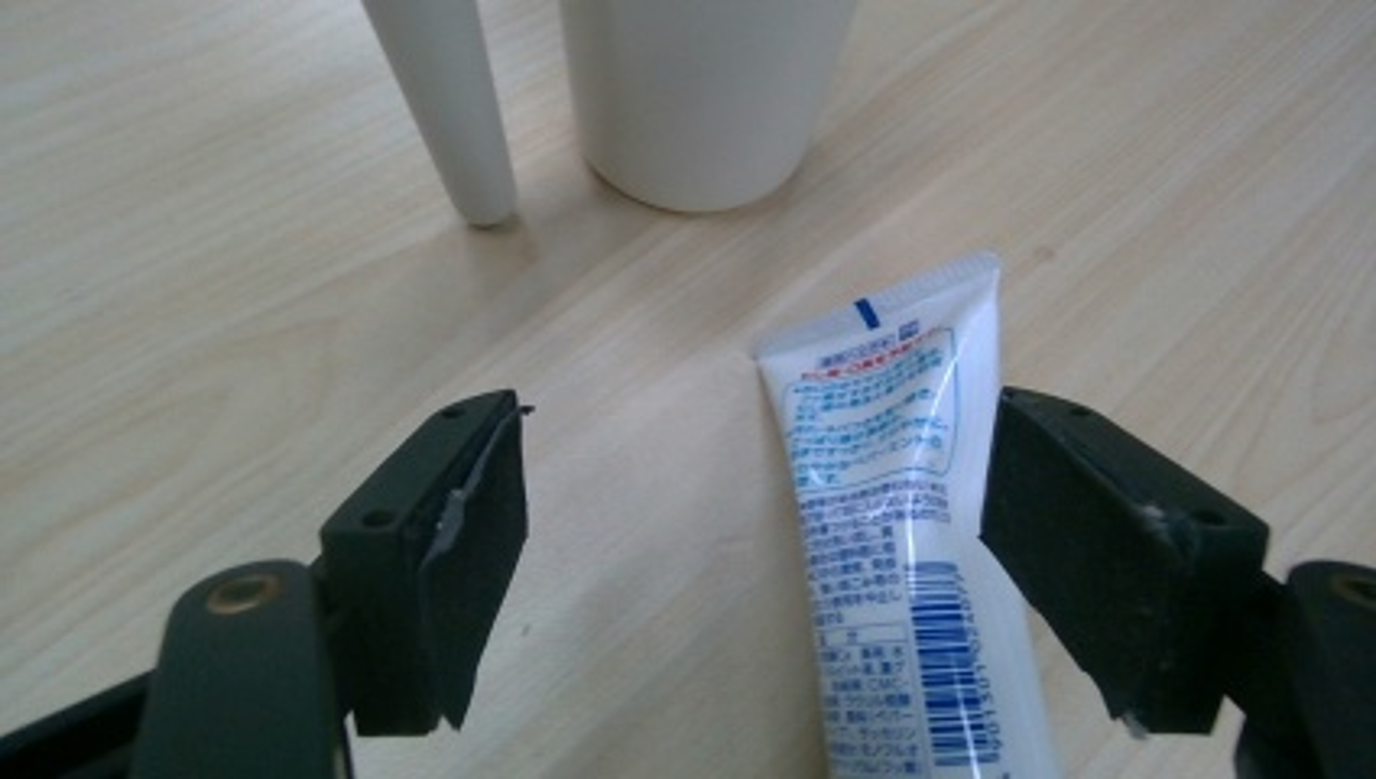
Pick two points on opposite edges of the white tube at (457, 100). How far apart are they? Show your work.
Real size ~ 1.8 cm
Edge pixels: (416, 117), (491, 87)
Size in the image = sqrt((491 - 416)**2 + (117 - 87)**2) = 81 px
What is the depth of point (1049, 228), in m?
0.211
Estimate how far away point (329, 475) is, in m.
0.165
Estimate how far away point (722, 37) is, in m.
0.141
